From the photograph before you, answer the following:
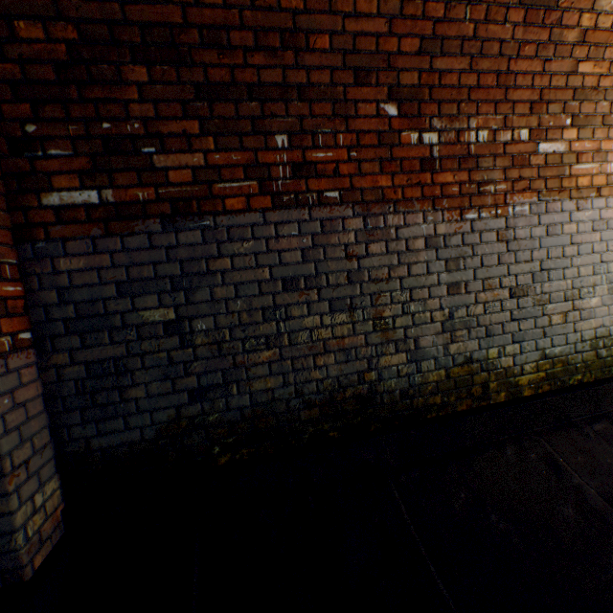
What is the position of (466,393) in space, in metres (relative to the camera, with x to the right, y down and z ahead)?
(1.27, 0.69, 2.43)

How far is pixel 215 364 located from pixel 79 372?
794 mm

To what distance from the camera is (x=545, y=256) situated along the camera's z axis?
8.23ft

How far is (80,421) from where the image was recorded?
188cm

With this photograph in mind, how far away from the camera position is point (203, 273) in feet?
6.46

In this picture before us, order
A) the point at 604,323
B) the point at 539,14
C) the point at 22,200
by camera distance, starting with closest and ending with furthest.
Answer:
1. the point at 22,200
2. the point at 539,14
3. the point at 604,323

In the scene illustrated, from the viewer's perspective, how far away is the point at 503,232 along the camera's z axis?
2.41 m

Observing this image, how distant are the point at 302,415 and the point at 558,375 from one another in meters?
2.23

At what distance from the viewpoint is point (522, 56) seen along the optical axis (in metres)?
2.22

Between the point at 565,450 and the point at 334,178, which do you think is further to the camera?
the point at 565,450

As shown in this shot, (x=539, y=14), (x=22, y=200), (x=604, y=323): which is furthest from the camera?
(x=604, y=323)

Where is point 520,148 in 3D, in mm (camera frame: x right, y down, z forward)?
(1653, -1217, 2367)

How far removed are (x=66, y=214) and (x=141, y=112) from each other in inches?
29.0

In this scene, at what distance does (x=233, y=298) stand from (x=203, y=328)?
0.27 m

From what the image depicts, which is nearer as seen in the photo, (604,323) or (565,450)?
(565,450)

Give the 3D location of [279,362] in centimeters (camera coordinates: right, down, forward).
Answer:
(-19, 39, 211)

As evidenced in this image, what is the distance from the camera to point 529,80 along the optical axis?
2.28 m

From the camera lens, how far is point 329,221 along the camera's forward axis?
2.11m

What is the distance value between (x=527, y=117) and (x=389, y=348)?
2.05 m

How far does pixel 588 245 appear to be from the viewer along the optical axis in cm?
259

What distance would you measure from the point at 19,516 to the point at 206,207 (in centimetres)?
187

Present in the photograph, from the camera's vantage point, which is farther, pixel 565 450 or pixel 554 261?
pixel 554 261

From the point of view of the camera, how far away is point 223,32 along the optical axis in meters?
1.78
